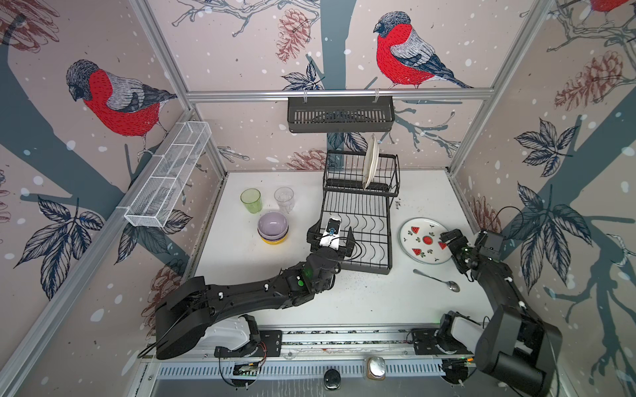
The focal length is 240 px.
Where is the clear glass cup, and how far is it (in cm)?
(284, 196), 108.5 cm
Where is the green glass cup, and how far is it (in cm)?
(251, 198), 102.7 cm
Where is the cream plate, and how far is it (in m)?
(371, 165), 0.766 m
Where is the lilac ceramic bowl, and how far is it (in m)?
(273, 226), 0.952 m
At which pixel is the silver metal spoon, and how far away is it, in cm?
(453, 286), 86.7 cm
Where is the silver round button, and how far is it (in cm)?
(374, 364), 62.3 cm
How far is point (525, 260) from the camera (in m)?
0.81
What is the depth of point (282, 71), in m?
0.91
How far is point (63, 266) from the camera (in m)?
0.52
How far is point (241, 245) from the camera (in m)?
0.97
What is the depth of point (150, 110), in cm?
78.7
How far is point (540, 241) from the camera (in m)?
0.75
